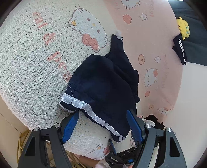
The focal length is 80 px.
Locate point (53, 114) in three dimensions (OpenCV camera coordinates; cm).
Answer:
(-6.5, 3.5, 8.9)

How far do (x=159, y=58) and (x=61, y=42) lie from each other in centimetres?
56.6

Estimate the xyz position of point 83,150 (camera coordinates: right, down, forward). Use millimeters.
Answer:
(-39, 131, 127)

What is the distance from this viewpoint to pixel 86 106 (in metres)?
0.111

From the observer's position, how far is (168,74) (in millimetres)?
471

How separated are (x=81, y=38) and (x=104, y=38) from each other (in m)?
0.081

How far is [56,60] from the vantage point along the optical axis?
8.9 centimetres

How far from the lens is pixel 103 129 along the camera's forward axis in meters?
0.176

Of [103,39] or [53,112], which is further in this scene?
[103,39]

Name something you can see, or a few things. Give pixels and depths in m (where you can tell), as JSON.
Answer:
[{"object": "waffle blanket", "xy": [32, 67]}, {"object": "dark shorts", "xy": [103, 85], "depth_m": 0.141}]

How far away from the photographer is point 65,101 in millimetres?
93

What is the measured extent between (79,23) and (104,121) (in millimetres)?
194

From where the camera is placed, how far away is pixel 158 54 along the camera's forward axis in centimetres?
40.1

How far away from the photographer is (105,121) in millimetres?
144

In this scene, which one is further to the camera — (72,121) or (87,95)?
(87,95)

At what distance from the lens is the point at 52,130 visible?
6.1 cm

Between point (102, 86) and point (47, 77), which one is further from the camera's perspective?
point (102, 86)

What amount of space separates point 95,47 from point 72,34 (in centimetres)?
5.8
